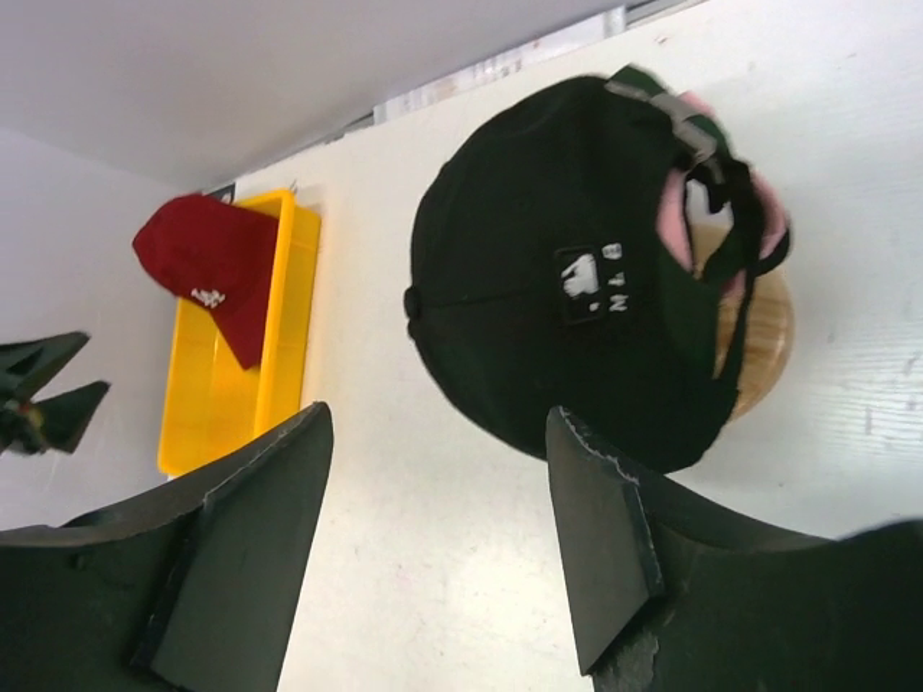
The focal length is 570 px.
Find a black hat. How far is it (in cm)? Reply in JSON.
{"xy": [555, 294], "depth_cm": 22.3}
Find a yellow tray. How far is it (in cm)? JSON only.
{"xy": [222, 404], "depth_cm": 81.9}
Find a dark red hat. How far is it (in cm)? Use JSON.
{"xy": [206, 248], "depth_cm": 68.4}
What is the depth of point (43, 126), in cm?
77.8
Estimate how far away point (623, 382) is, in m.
0.233
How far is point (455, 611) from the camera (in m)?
0.527
